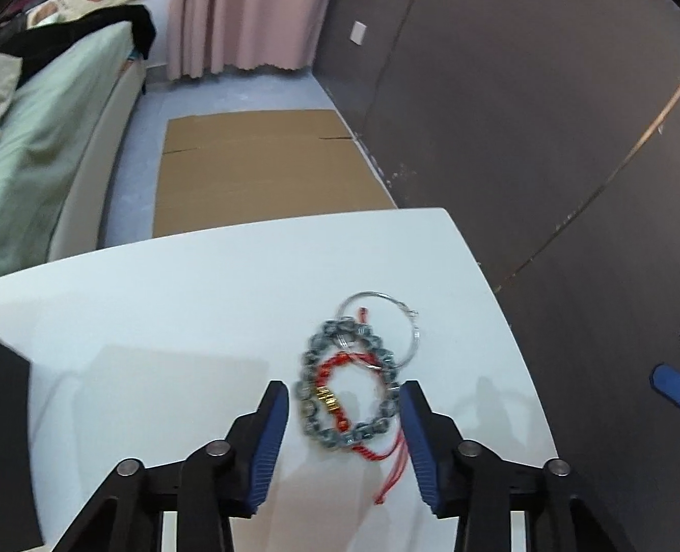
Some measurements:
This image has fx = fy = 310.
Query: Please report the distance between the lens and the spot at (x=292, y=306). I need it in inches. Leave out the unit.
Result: 7.1
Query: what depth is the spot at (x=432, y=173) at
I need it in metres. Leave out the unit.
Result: 0.758
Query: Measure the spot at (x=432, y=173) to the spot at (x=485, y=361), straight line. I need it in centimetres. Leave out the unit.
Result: 67.1
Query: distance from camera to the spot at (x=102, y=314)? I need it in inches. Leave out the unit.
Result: 5.8
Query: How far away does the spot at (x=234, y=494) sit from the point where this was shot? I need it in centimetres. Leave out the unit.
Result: 5.8
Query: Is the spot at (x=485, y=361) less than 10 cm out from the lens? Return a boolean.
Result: False
